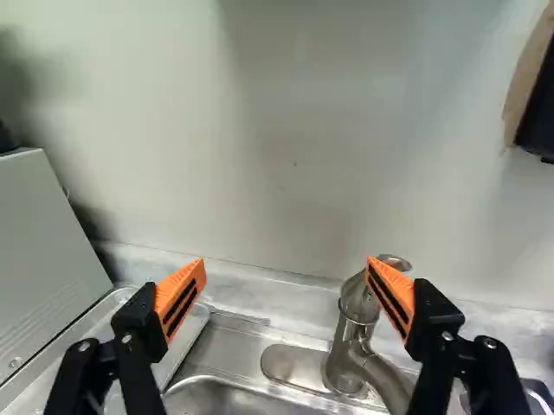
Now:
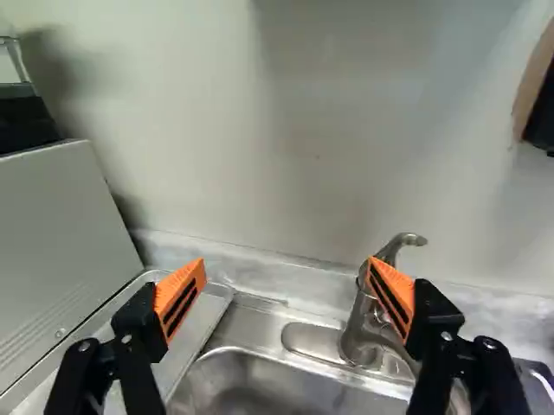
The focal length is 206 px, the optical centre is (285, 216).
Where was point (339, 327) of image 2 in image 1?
[325, 348]
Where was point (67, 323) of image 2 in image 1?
[24, 351]
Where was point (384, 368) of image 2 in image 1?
[373, 396]
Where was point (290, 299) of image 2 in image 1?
[272, 318]
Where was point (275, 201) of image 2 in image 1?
[252, 213]
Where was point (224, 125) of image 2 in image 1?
[193, 131]
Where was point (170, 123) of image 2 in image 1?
[135, 129]
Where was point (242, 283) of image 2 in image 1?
[221, 300]
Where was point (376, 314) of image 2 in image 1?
[360, 340]
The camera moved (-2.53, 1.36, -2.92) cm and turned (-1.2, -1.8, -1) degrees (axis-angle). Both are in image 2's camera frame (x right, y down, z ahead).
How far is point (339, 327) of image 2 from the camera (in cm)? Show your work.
Match in image 1: (325, 348)
Lens distortion: small
Without the rotation = (325, 348) rotated by (1.2, 1.8, 1) degrees = (329, 344)
Parallax in y = 344 − 327 = 17 px
Pixels from centre = 344 − 216 = 128 px
Depth = (focal length × move down − pixels from centre × move ahead) / parallax = (206 × 1.36 − 128 × (-2.92)) / 17 = (280.16 − (-373.76)) / 17 = 653.92 / 17 = 38.5 cm
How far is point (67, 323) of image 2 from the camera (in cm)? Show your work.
Match in image 1: (24, 351)
Lens distortion: too large to triangulate
Depth ≈ 33.3 cm
